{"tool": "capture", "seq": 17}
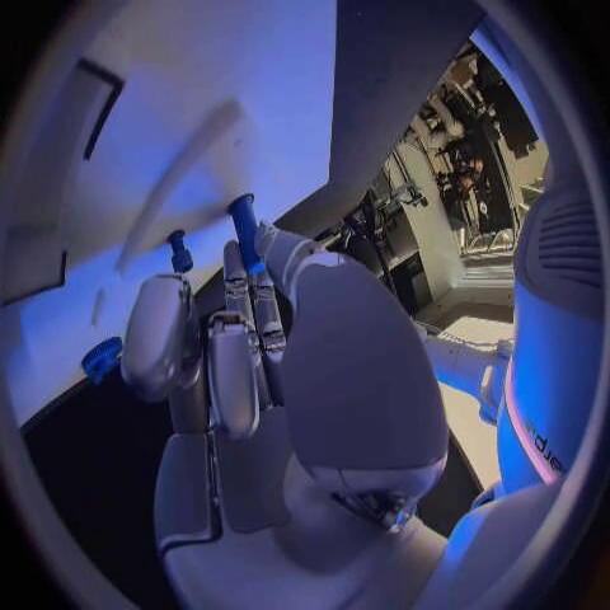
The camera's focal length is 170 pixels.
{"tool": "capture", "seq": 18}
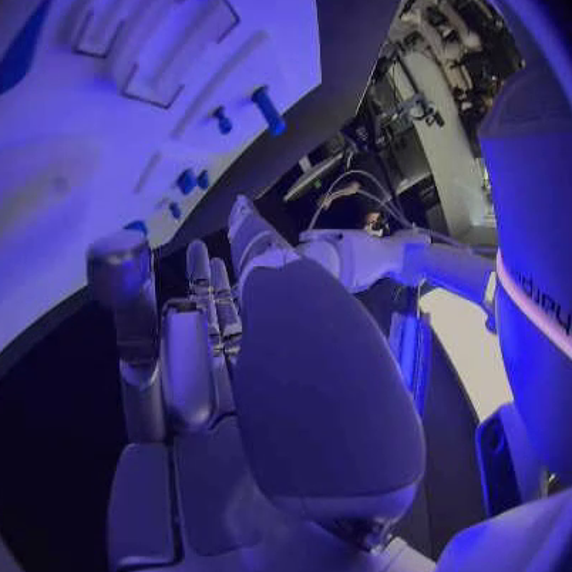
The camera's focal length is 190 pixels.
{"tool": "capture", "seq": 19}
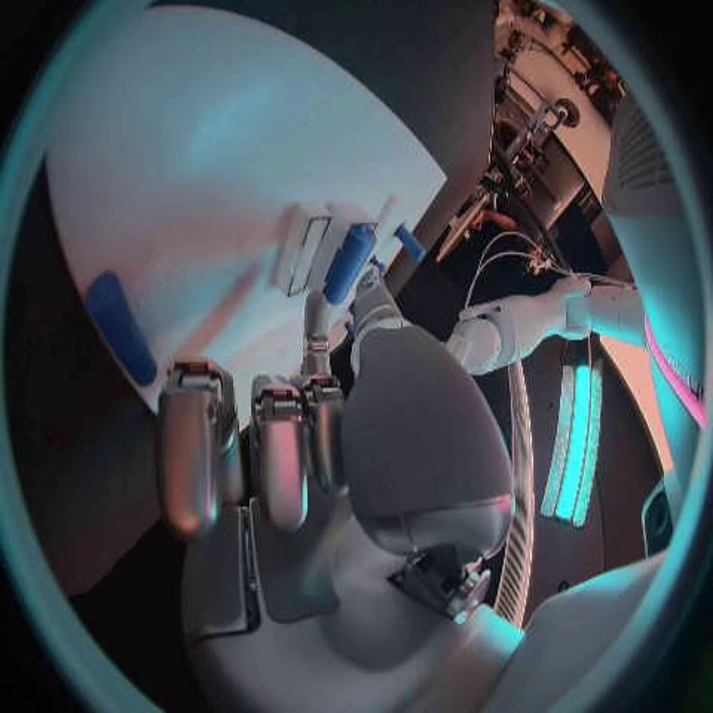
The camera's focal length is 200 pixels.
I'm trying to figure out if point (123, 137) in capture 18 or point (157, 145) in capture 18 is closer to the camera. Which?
point (123, 137) in capture 18
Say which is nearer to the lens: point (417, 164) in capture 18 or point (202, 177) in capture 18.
point (202, 177) in capture 18
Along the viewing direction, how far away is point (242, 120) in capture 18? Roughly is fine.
0.20 m
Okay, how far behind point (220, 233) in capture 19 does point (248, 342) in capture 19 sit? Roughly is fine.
0.08 m
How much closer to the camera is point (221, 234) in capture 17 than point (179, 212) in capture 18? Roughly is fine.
0.10 m
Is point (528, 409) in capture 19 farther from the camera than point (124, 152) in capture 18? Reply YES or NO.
YES
